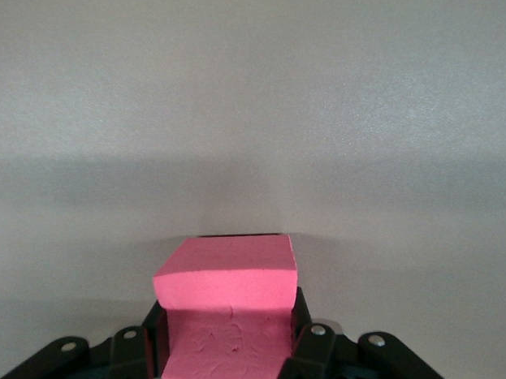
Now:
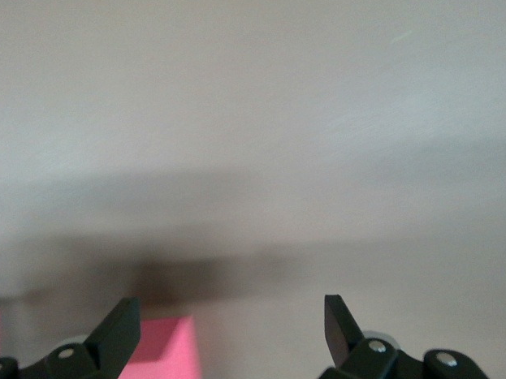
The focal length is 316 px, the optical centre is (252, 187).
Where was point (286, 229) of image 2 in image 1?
[454, 143]
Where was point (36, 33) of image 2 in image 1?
out of view
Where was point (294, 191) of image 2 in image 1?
[474, 91]
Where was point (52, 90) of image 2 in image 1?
out of view
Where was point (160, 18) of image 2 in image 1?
out of view
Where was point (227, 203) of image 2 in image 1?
[379, 99]
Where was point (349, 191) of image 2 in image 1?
out of view
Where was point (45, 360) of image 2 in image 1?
on the gripper
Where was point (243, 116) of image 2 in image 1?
out of view
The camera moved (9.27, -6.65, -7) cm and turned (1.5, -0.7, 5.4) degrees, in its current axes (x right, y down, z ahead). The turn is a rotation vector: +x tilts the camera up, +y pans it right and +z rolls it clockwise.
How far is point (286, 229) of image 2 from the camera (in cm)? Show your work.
Same point in image 1: (454, 143)
Lens distortion: small
With the camera's turn undone = (454, 143) rotated by (-1.5, 0.7, -5.4) degrees = (454, 132)
Disparity in x = 454 - 286 = 168 px
Pixels from centre = 454 - 252 = 202 px
Depth = (focal length · move right - pixels from centre · move ahead) / disparity = (316 · 9.27 - 202 · (-7)) / 168 = (2929.32 - (-1414)) / 168 = 4343.32 / 168 = 25.9 cm
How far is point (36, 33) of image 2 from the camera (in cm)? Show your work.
Same point in image 1: out of view, so can't triangulate
Estimated depth ≈ 24.6 cm
